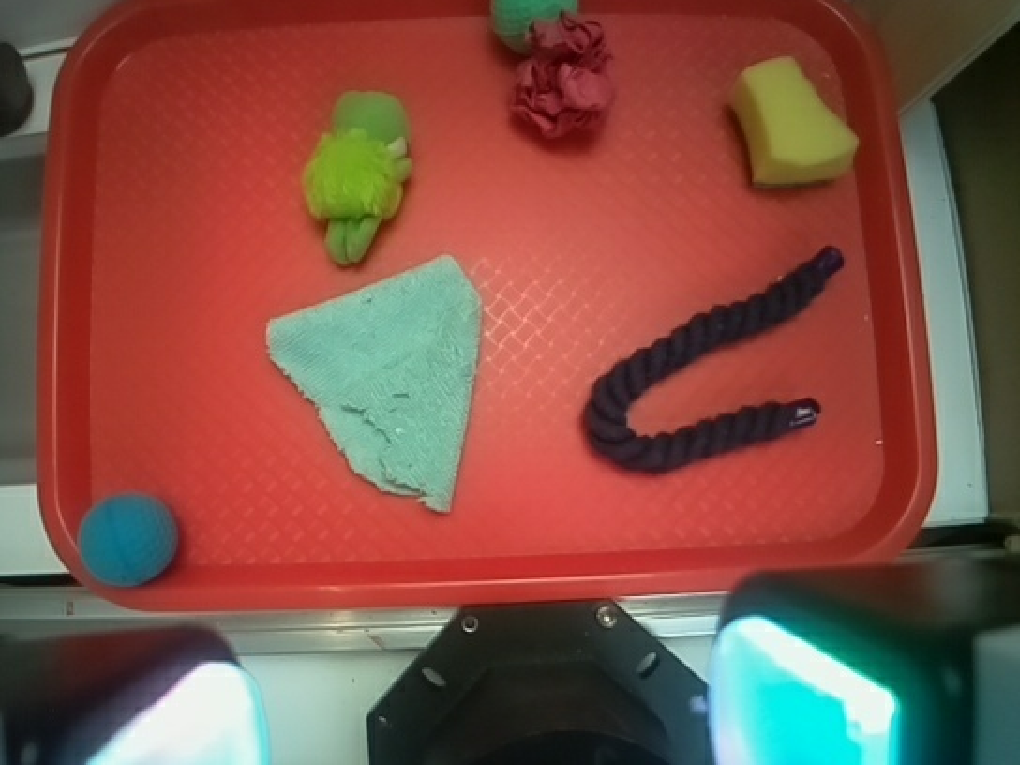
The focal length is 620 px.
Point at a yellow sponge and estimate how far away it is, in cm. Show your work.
Location: (801, 145)
Endpoints: (778, 59), (810, 180)
Apparent size = √((810 − 778)² + (180 − 59)²) = 125 px
True size ≈ 5.6 cm
Depth = focal length × true size / apparent size = 620 × 5.6 / 125 = 27.8 cm
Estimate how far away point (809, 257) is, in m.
0.29
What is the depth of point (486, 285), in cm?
28.5
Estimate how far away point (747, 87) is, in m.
0.27
